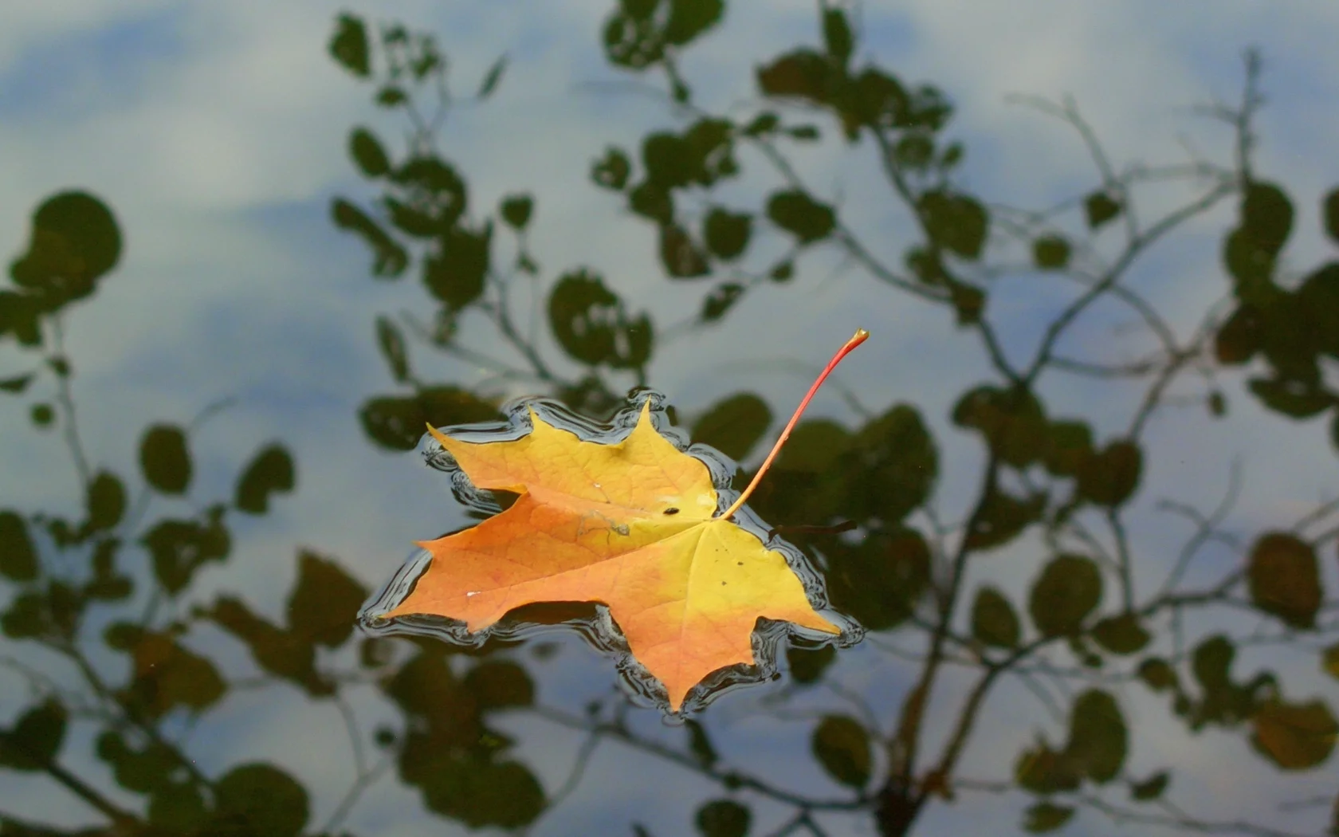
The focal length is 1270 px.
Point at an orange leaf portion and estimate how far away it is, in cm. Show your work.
Location: (614, 549)
Edge pixels: (434, 437), (836, 626)
Size in pixels = sqrt((836 - 434)**2 + (626 - 437)**2) = 444 px
Physical size ~ 10.5 cm
Depth = focal length * physical size / size in pixels = 1270 * 10.5 / 444 = 30.0 cm
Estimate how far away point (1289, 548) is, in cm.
34.0
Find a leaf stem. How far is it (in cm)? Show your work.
Location: (795, 418)
Edge pixels: (726, 518), (860, 328)
Size in pixels = sqrt((860 - 726)**2 + (518 - 328)**2) = 232 px
Physical size ~ 6.6 cm
Depth = focal length * physical size / size in pixels = 1270 * 6.6 / 232 = 36.1 cm
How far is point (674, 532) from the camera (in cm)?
30.8
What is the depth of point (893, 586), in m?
0.325
